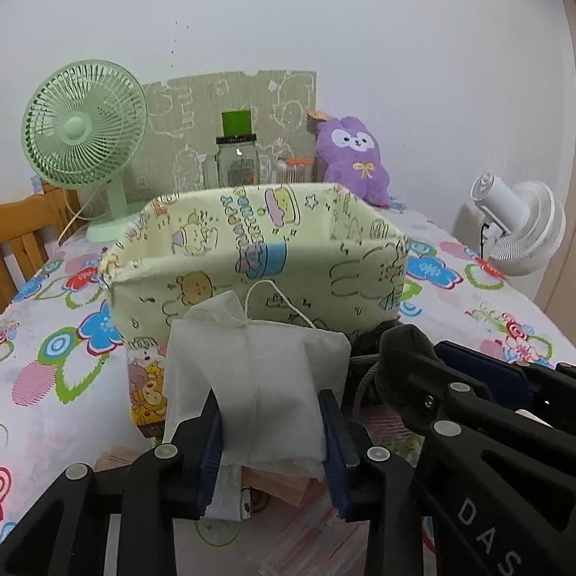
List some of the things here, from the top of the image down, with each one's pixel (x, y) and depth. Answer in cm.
green desk fan: [82, 125]; 30.9 cm
purple plush toy: [350, 154]; 50.7 cm
glass jar: [236, 162]; 47.3 cm

